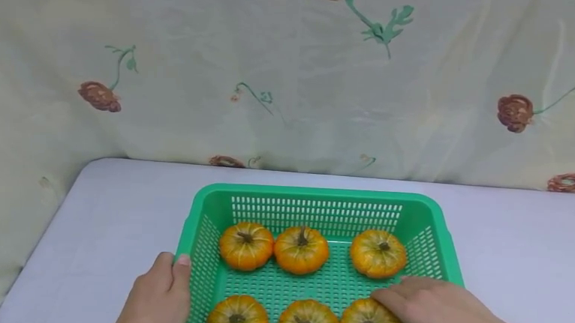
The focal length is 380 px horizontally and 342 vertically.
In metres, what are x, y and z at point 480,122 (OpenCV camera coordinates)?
(0.293, -0.066, 0.583)

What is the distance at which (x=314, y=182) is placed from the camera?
70.0 cm

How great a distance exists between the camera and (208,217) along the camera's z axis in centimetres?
54.3

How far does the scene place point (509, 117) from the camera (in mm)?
549

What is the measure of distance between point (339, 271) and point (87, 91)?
1.544 feet

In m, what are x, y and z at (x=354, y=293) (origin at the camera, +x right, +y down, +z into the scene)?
(0.096, 0.212, 0.549)

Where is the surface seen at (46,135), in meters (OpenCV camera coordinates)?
(-0.369, -0.044, 0.585)

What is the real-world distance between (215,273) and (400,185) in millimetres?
364

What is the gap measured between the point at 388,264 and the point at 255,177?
29.4 centimetres

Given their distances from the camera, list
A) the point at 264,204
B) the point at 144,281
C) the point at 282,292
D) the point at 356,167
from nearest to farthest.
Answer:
the point at 144,281, the point at 282,292, the point at 264,204, the point at 356,167

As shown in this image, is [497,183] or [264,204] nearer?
[264,204]

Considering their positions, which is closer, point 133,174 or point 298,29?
point 298,29

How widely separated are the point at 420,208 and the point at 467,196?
0.620 ft

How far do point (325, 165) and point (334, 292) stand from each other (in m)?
0.243

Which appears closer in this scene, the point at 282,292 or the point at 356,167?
the point at 282,292

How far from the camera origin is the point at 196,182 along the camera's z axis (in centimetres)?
71.1

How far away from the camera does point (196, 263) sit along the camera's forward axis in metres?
0.501

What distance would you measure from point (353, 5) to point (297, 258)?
362mm

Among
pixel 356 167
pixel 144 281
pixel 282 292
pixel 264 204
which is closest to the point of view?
pixel 144 281

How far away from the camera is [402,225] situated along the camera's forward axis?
1.853 feet

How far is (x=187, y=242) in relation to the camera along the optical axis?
0.487 metres

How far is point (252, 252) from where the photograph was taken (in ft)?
1.755

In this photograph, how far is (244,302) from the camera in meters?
0.488
